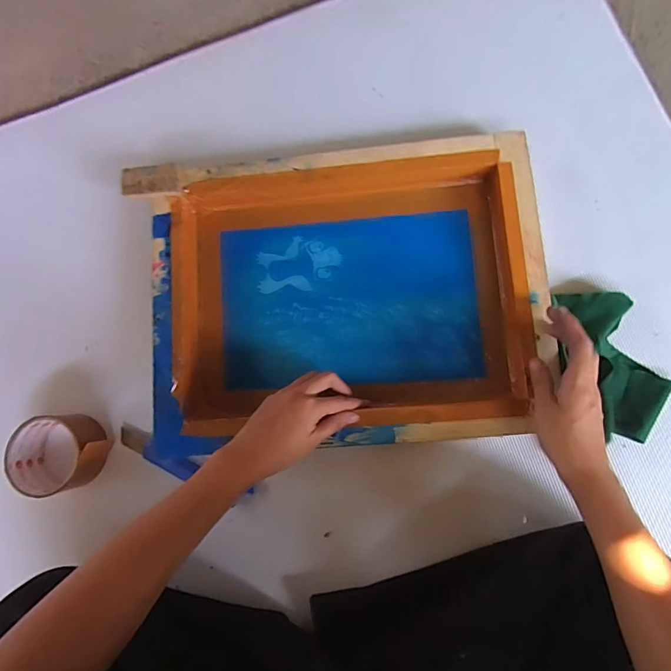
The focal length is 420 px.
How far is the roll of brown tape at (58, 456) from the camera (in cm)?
45.9
